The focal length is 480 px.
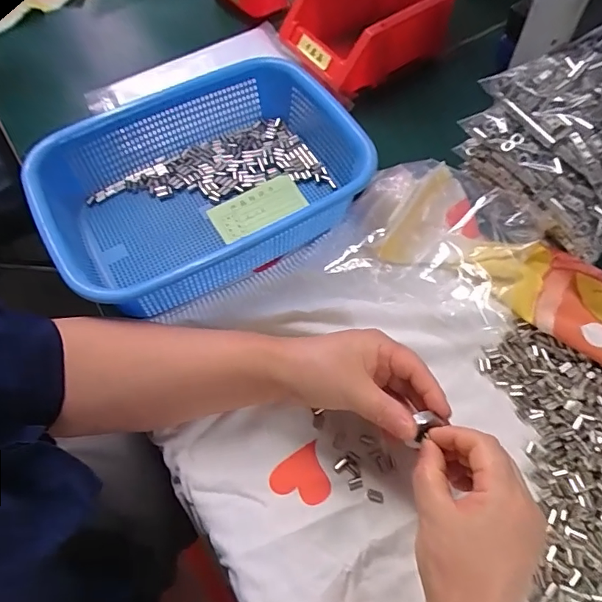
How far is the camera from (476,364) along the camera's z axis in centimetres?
40.9

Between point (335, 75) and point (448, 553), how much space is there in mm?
486

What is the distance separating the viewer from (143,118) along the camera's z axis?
47.1 cm

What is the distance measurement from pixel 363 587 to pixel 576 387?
22.7 cm

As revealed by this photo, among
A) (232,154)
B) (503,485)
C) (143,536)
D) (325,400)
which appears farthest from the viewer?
(232,154)

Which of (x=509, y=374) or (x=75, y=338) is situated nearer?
(x=75, y=338)

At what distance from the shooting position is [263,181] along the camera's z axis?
1.630ft

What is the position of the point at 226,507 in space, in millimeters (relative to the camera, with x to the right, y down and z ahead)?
(-55, 152, 355)

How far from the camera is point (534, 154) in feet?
1.291

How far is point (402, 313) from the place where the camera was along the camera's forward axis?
0.421 metres

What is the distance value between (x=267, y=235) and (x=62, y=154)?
22.4cm

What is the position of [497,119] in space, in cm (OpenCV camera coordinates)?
(16.7, -15.4, 40.8)

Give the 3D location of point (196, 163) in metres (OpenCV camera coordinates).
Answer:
(-0.111, -0.146, 0.509)

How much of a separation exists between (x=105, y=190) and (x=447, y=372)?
0.375 m

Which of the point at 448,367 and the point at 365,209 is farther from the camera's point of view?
the point at 365,209

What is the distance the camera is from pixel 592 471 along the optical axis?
0.357 m

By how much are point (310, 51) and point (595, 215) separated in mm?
364

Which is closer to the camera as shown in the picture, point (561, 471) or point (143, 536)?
point (561, 471)

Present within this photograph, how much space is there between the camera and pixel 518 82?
0.393 metres

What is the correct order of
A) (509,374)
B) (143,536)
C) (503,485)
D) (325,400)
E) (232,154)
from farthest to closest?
(232,154)
(143,536)
(509,374)
(325,400)
(503,485)

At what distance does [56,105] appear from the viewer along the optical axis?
0.575m

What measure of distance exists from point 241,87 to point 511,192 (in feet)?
0.936

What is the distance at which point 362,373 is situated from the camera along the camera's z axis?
1.081 feet
